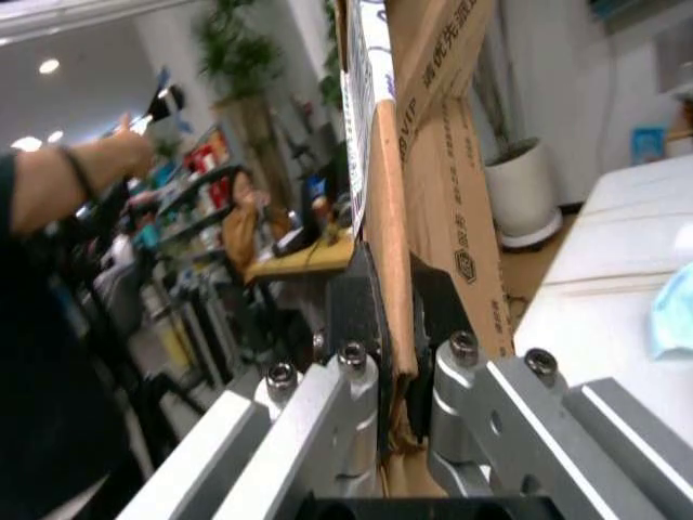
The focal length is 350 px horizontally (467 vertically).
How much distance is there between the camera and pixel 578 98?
220.5 centimetres

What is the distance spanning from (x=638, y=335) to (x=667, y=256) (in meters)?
0.158

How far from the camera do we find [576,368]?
1.481ft

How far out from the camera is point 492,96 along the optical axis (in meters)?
2.304

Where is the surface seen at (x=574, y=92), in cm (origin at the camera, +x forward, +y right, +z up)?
(221.1, 146.4, 78.6)

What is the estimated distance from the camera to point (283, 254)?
187.1 cm

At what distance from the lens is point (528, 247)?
7.984 feet

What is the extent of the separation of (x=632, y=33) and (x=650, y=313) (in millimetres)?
2150

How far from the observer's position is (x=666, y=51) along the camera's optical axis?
1.463 metres

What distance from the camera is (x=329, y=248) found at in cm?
156.8

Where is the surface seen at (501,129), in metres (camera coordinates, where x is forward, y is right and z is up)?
(2.360, 1.066, 0.650)

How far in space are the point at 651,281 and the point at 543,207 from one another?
1.978 m

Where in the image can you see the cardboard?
[433, 164]

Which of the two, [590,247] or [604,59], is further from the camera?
[604,59]

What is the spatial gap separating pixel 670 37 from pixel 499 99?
3.154 feet

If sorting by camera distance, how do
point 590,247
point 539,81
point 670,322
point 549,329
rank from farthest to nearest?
point 539,81, point 590,247, point 549,329, point 670,322

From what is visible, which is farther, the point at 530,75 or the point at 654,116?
the point at 530,75

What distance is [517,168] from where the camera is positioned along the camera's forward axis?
7.239 ft
